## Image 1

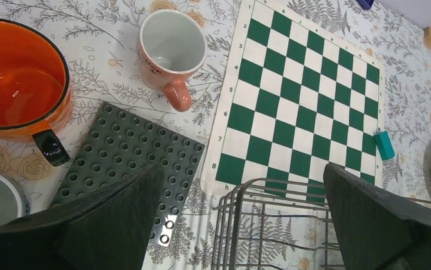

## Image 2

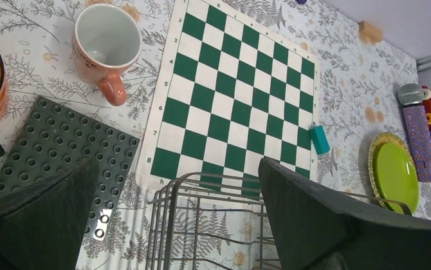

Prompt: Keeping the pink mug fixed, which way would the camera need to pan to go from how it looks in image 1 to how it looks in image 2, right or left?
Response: right

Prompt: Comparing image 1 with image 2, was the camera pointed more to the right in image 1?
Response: no

